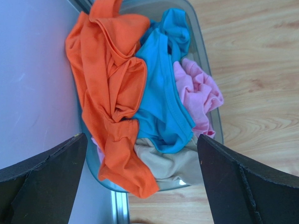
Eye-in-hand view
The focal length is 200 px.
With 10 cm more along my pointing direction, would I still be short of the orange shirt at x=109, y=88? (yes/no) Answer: yes
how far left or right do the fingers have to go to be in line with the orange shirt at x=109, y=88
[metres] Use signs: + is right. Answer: -0.058
